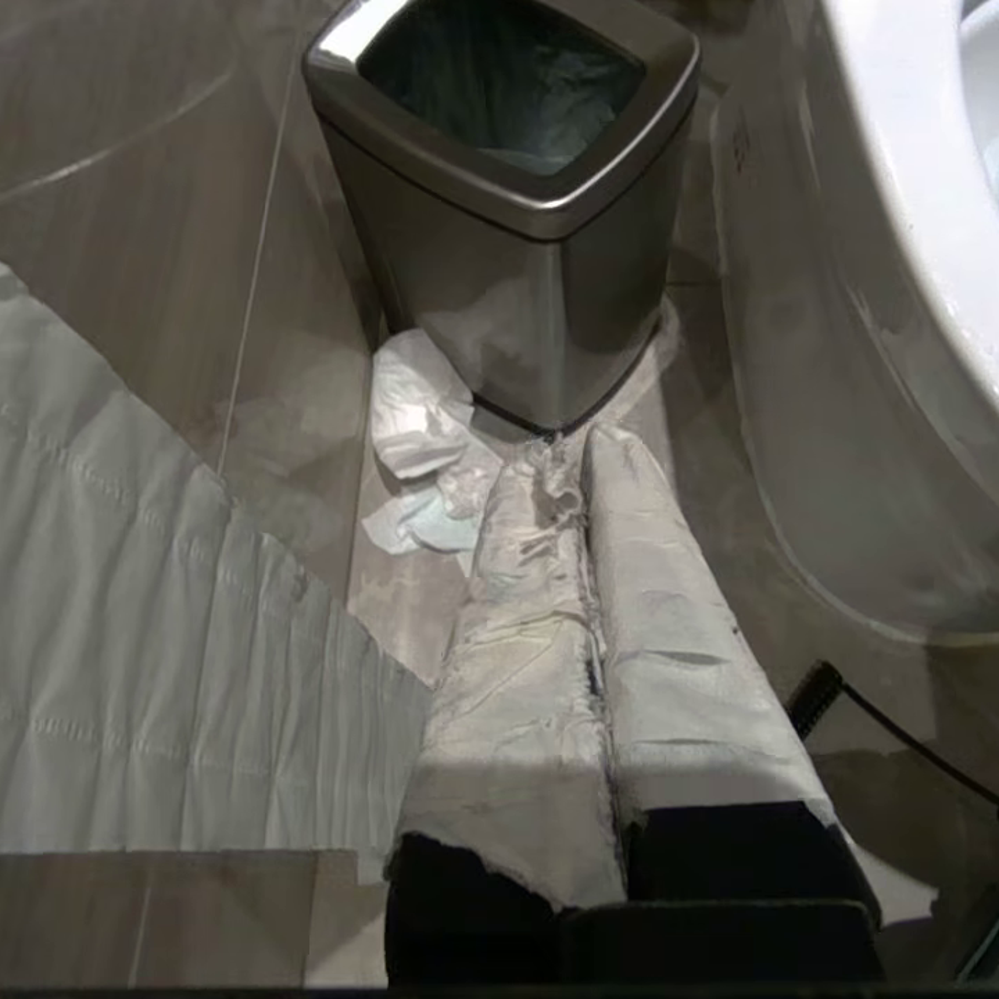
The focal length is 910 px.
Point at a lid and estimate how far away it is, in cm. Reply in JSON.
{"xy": [515, 99], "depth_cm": 66.8}
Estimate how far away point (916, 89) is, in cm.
37.6
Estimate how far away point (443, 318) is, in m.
0.718
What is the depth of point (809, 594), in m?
0.743
